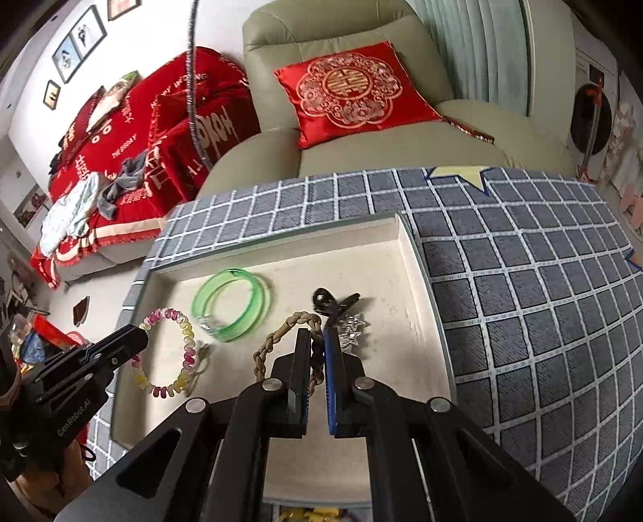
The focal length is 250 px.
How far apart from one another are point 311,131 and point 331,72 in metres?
0.227

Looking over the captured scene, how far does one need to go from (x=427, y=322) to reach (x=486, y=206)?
168 millimetres

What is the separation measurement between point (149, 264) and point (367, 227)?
320 millimetres

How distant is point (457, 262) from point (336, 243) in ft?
0.374

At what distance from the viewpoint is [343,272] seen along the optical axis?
218 millimetres

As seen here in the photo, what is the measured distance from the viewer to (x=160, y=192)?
68.4cm

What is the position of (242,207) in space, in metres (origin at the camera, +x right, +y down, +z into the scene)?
(-0.103, -0.095, 0.332)

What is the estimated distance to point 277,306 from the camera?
21.4 centimetres

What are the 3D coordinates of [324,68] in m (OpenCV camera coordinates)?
(0.029, -0.632, 0.564)

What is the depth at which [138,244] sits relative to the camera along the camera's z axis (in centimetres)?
98.0

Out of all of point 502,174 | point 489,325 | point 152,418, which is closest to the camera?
point 489,325

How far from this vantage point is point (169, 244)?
1.104 ft

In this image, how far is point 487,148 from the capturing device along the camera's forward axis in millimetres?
397

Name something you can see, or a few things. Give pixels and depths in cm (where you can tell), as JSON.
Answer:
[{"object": "braided tan rope bracelet", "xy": [277, 339]}, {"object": "grey checked cloth", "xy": [523, 282], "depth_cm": 16.3}, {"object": "tray", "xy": [406, 241], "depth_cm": 19.3}]

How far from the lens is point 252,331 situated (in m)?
0.206

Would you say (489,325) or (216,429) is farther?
(489,325)

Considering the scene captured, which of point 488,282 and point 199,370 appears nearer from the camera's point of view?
point 488,282

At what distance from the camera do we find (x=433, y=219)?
229mm
